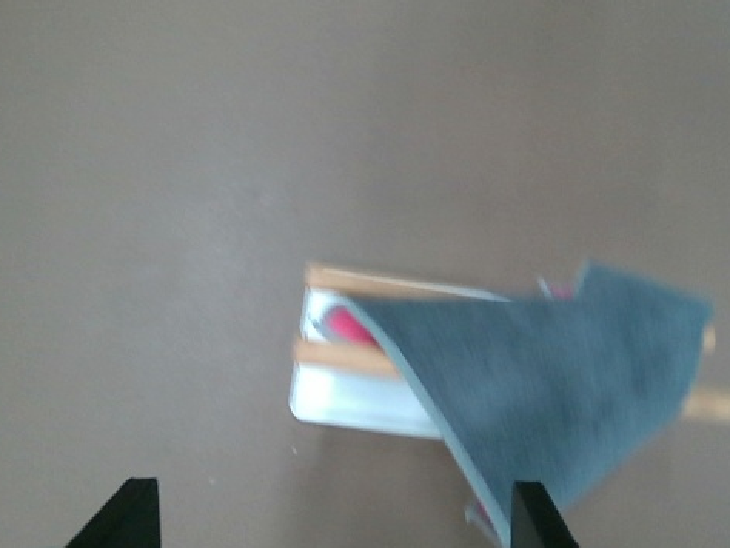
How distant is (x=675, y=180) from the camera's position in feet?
1.517

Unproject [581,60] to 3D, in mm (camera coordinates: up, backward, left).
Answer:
(171, -471, -174)

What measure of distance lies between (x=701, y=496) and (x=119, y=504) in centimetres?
42.5

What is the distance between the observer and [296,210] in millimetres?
423

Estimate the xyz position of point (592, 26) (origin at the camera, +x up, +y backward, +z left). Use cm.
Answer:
(20.2, -47.8, -18.6)

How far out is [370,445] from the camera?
0.401 meters

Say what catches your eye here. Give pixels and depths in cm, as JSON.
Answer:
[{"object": "rack", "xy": [342, 400], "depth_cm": 40.3}, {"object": "towel", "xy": [555, 382], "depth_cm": 24.7}]

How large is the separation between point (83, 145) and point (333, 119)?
0.176 m

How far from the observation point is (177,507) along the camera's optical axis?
381 mm

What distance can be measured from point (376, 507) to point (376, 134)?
0.856ft

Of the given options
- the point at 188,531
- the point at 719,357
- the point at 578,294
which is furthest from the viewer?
the point at 719,357

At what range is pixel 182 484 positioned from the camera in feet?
1.260

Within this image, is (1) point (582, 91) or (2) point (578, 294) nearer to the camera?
(2) point (578, 294)

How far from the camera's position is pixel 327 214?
425 millimetres

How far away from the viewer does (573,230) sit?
17.50 inches

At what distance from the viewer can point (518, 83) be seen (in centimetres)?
46.1

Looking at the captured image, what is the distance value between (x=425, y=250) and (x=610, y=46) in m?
0.234

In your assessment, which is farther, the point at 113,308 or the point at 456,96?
the point at 456,96
